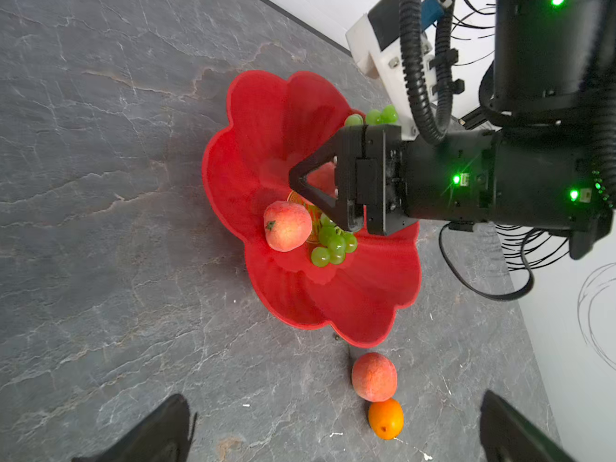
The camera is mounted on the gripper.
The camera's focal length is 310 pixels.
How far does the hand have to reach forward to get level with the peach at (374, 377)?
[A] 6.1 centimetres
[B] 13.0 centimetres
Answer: B
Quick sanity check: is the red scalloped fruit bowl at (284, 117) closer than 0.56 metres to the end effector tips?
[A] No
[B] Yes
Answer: B
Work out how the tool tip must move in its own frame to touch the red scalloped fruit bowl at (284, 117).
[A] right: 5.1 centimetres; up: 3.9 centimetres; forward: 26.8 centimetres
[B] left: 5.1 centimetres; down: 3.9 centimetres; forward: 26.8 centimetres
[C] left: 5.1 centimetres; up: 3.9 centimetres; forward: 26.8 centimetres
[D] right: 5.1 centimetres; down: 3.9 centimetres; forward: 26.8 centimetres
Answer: C
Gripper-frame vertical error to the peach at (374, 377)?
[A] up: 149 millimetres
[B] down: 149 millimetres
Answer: B
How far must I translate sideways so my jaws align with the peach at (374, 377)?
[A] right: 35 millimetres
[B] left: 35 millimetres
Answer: A
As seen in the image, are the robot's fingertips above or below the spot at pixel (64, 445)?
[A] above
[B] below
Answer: A
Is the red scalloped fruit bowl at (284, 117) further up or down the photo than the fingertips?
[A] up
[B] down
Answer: A
